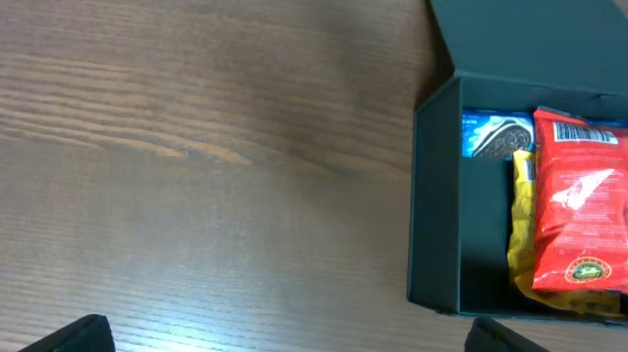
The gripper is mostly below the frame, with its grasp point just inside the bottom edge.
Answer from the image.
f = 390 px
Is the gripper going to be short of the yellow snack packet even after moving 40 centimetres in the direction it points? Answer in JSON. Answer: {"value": false}
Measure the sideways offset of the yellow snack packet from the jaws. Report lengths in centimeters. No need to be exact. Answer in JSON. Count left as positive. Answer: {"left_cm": -25}
